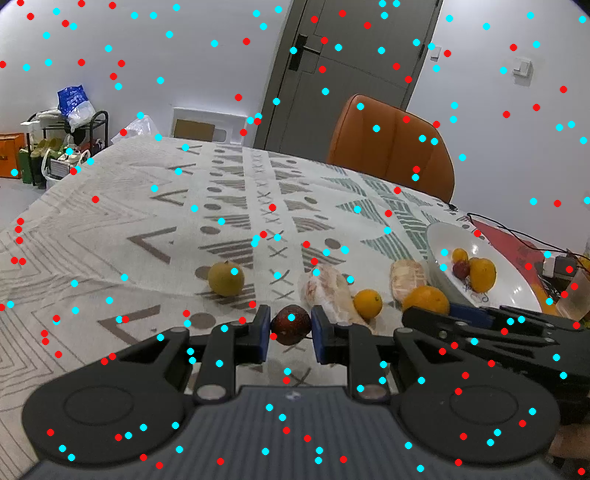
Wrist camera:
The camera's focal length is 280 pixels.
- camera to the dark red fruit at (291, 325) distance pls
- The dark red fruit at (291, 325) sits about 5.0 in away.
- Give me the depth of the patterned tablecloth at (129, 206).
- Around 9.8 in.
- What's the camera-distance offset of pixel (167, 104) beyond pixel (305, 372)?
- Pixel (167, 104) is farther by 47.2 in.
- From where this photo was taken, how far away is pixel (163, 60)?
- Roughly 47.1 in.
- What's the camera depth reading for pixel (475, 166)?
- Maybe 39.5 in.
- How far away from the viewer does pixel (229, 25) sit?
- The depth is 44.7 in.
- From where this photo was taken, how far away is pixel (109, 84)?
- Roughly 47.1 in from the viewpoint.
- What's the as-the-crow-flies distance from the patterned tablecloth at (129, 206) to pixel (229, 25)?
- Somewhere around 59.2 in.
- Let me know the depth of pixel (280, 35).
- 47.7 in or so.
